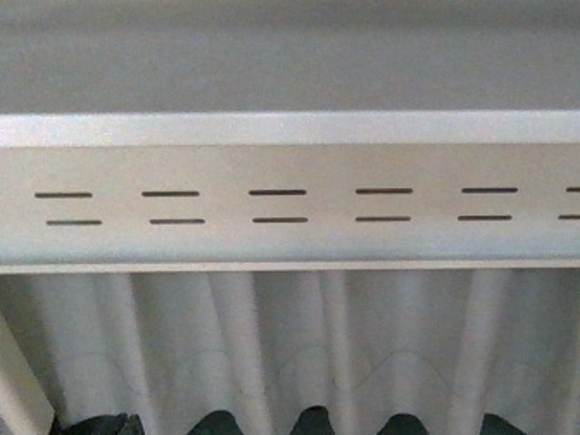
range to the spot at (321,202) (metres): 0.524
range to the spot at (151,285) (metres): 0.738
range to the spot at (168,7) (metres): 0.558
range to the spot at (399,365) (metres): 0.751
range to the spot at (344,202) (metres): 0.522
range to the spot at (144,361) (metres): 0.745
